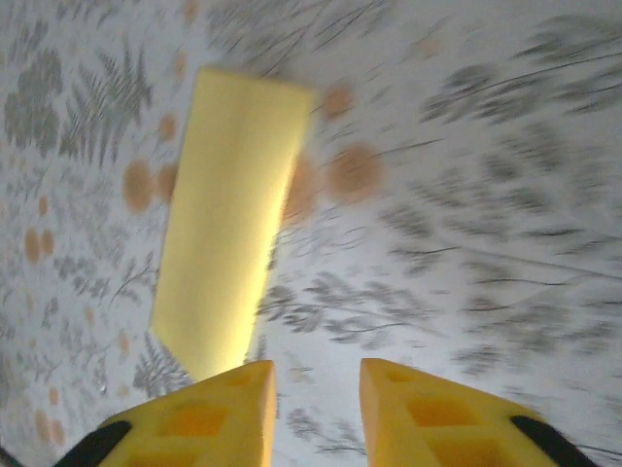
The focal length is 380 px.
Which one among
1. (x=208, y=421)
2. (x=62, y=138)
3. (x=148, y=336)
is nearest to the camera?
(x=208, y=421)

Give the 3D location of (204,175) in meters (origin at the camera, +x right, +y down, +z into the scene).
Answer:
(-0.072, -0.038, 0.249)

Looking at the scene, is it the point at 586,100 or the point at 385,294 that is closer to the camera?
the point at 586,100

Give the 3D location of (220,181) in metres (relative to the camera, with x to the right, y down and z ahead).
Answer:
(-0.059, -0.033, 0.241)

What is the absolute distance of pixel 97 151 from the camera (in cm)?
32.5

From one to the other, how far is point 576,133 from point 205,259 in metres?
0.211

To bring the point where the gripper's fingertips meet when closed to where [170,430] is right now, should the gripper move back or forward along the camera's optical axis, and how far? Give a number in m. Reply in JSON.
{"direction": "back", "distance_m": 0.027}

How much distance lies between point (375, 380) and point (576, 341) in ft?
0.346

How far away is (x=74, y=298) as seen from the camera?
1.193 ft

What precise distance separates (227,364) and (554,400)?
0.181 m

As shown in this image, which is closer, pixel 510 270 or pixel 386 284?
pixel 510 270

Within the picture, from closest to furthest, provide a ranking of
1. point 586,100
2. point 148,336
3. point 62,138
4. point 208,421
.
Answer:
point 208,421, point 586,100, point 148,336, point 62,138

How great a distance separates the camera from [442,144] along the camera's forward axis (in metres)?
0.163

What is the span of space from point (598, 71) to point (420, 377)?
0.419ft

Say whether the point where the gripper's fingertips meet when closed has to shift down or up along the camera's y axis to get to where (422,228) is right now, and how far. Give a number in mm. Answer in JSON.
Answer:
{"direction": "up", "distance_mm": 38}

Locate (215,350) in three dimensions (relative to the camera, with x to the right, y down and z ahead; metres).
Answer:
(-0.066, 0.078, 0.252)

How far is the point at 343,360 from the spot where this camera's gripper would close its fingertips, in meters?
0.108

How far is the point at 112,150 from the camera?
1.022ft

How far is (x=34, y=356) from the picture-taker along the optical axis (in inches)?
16.81

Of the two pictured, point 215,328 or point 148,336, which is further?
point 148,336

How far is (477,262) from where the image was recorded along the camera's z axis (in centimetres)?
15.7

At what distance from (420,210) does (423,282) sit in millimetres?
32

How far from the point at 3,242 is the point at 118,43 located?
0.325 meters

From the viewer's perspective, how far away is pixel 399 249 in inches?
6.93

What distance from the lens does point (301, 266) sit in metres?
0.208

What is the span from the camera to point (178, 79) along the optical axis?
259 mm

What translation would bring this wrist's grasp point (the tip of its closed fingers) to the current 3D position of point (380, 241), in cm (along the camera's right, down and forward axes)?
(3.1, -3.2, 8.8)
